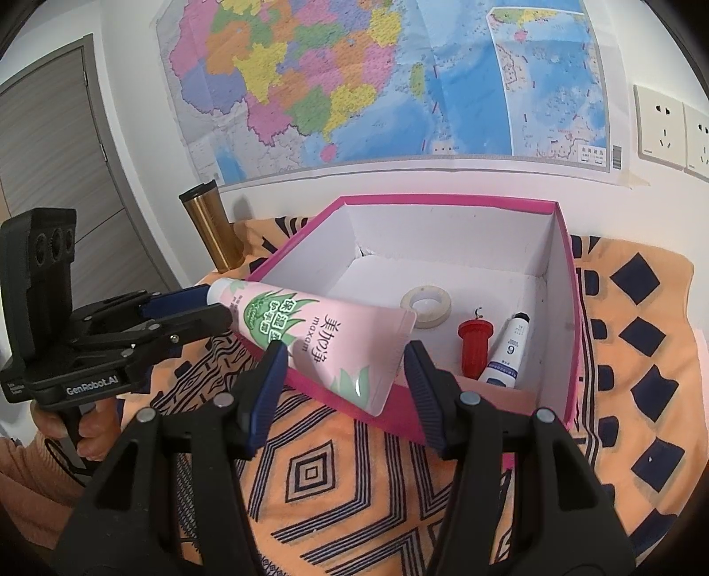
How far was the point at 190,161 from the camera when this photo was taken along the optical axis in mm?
657

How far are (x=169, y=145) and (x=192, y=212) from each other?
0.45 meters

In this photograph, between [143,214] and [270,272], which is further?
[143,214]

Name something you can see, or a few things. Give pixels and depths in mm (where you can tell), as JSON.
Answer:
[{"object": "tape roll", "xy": [426, 304], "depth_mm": 311}, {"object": "small white tube", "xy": [508, 350], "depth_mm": 204}, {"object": "patterned cloth", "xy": [337, 483], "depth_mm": 178}, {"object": "door", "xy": [58, 177]}]

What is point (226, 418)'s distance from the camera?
6.8cm

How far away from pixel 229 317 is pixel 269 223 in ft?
1.40

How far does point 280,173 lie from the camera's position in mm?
491

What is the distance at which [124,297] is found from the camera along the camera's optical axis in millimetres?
167

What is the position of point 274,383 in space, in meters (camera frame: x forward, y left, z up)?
(0.092, 0.025, -0.038)

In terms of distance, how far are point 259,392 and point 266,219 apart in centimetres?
57.2

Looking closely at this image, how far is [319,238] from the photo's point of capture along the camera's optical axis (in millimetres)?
356

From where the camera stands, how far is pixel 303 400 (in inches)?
10.11

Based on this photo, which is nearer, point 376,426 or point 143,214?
point 376,426

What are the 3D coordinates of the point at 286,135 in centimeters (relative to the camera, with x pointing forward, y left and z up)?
(42.4, 9.9, 24.9)

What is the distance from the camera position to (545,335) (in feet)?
0.71

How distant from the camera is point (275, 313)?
149 millimetres

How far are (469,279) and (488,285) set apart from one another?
2.7 centimetres
